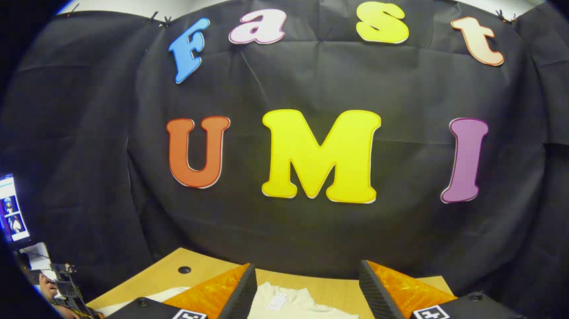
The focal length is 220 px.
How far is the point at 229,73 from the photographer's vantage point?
0.772 meters

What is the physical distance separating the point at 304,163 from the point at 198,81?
1.998 ft

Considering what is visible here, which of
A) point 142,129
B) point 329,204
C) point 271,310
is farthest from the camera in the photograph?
point 142,129

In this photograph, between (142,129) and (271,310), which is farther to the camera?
(142,129)

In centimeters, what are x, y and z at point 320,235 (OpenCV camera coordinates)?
(12.4, 30.6, 69.6)

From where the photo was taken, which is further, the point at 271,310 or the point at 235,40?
the point at 235,40

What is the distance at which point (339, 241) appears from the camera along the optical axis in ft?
2.223

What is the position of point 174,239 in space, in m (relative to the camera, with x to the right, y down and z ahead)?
(-0.571, 0.442, 0.900)

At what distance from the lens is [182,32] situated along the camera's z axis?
2.900 ft

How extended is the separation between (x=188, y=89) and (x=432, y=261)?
4.283ft

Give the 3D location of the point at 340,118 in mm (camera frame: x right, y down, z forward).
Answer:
(180, -155, 662)

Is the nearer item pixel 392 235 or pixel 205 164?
pixel 392 235

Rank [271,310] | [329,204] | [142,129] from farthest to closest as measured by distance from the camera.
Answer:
[142,129]
[329,204]
[271,310]

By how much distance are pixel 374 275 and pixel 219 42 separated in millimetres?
1032

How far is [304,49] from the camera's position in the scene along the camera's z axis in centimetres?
68.3

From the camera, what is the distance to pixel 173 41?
0.889 meters

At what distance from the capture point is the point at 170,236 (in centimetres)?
90.6

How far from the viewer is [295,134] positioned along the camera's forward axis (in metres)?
0.703

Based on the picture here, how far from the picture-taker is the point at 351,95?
0.649 m

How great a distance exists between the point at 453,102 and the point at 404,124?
0.746 ft

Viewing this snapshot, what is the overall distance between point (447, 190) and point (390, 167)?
23.8cm

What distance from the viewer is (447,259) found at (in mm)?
559

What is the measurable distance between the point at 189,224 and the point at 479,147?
122.8cm
